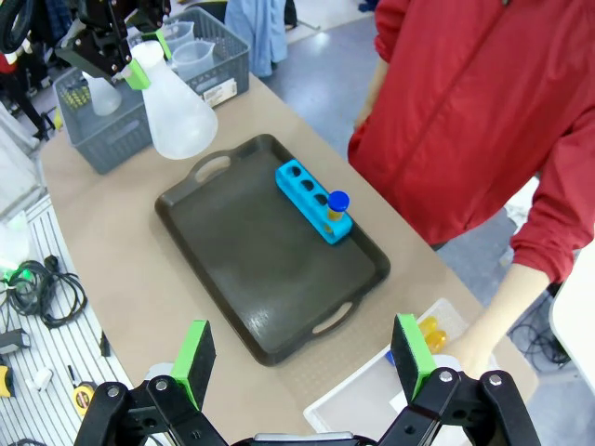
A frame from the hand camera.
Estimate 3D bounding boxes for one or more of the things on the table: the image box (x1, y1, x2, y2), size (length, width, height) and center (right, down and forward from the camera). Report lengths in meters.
dark brown tray: [155, 135, 390, 365], [0.419, 0.286, 0.016], [-0.064, 0.020, 0.620] m

